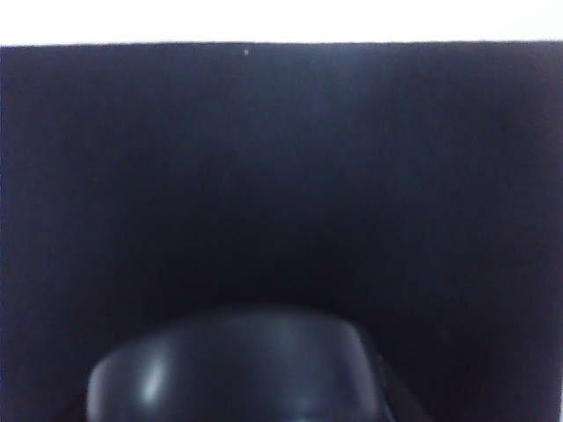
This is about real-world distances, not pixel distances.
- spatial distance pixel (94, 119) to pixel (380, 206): 8.1 centimetres.
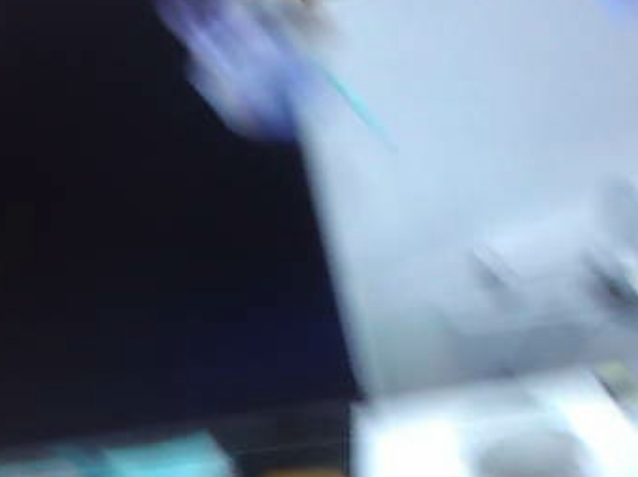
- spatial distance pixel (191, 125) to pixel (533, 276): 34.2 centimetres.
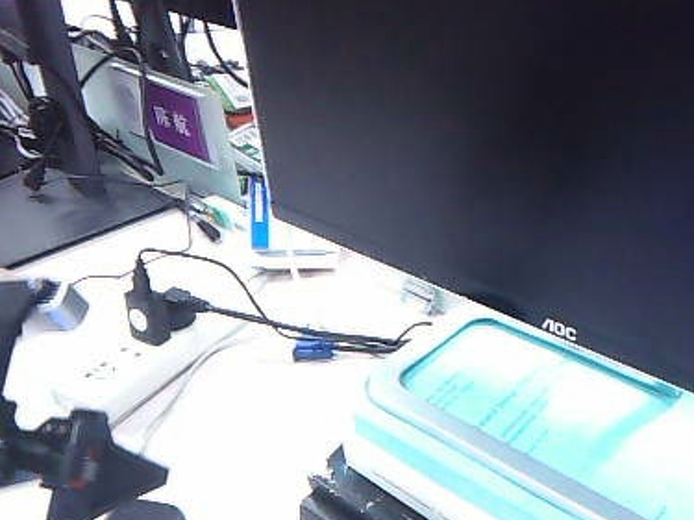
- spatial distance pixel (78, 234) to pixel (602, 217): 78.1 centimetres.
